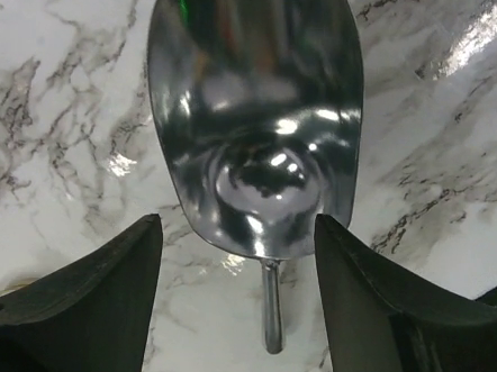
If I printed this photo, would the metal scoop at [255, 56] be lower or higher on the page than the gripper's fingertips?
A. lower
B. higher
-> B.
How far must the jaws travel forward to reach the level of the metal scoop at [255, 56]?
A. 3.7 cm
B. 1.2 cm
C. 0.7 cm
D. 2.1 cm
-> A.
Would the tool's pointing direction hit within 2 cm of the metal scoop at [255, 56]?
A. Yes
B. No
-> B.
